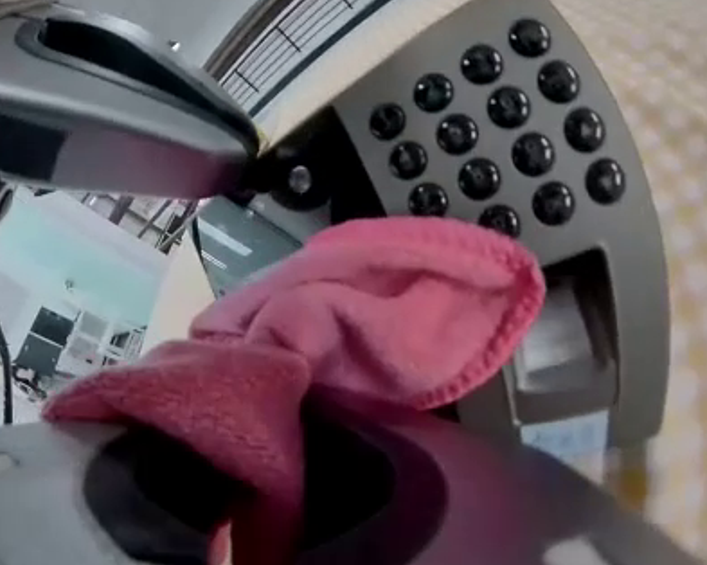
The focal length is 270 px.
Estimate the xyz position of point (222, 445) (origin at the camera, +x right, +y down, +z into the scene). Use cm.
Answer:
(-2.9, 4.0, 5.6)

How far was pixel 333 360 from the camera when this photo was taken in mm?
88

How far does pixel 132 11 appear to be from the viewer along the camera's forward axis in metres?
2.463

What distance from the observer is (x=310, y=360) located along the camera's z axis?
0.086 m

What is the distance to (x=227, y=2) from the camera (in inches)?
141.14

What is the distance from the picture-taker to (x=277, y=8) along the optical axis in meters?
0.553

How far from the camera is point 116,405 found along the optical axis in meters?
0.049

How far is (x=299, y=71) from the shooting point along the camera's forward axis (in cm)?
74.3

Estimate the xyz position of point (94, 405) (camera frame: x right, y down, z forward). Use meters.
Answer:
(-0.063, 0.035, 0.048)

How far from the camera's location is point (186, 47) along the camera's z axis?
399.4cm

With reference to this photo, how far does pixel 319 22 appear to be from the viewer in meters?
4.876
